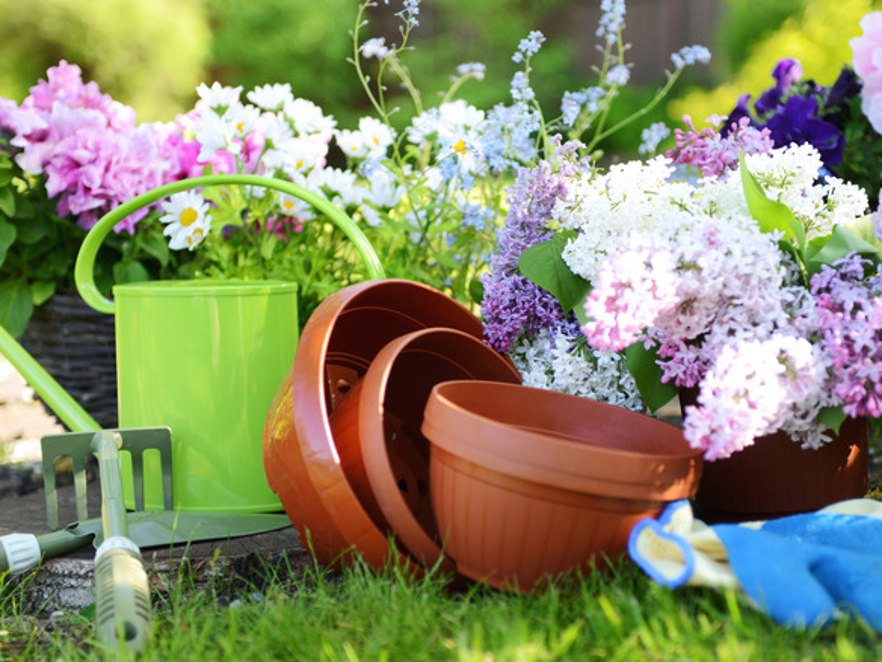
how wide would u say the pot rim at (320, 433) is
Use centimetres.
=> About 15.8 cm
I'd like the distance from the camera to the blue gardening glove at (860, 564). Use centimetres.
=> About 85.8 cm
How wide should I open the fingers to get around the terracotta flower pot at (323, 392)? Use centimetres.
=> About 16.4 cm
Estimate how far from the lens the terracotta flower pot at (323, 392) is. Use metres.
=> About 0.964 m
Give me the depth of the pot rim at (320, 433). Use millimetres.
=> About 954 mm
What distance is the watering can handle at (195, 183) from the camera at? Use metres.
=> About 1.106 m
